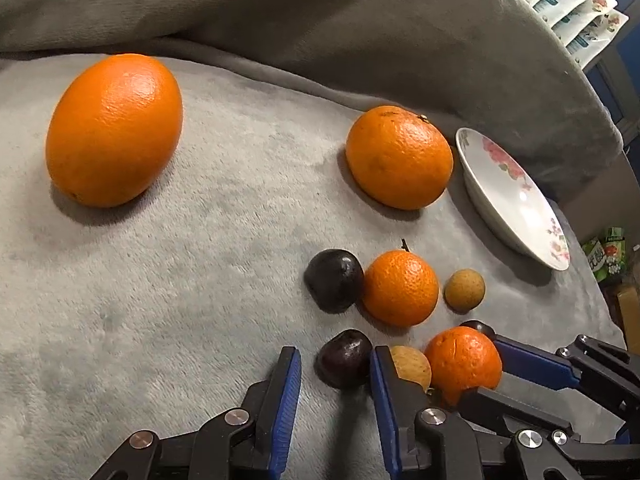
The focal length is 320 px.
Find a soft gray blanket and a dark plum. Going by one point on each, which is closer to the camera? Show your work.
Soft gray blanket: pixel (83, 344), depth: about 8.6 cm
Dark plum: pixel (335, 280), depth: about 13.7 cm
Compare the depths: 8.6 < 13.7
Closer to the camera: soft gray blanket
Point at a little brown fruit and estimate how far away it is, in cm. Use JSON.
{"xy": [464, 291], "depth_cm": 17.9}
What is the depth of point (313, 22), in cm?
19.8
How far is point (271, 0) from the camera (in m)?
0.168
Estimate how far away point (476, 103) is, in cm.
29.4
